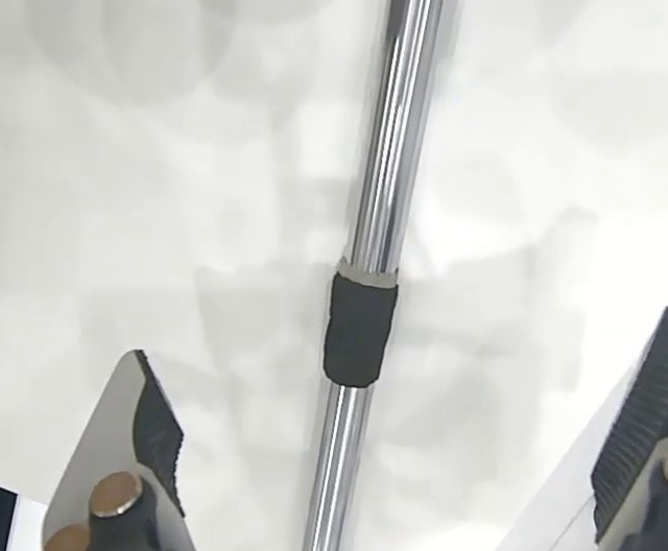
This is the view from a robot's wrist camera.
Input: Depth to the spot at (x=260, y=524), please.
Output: roughly 7.6 inches
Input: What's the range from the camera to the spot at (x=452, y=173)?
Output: roughly 5.8 inches
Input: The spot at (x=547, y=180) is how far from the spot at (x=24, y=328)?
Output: roughly 6.9 inches
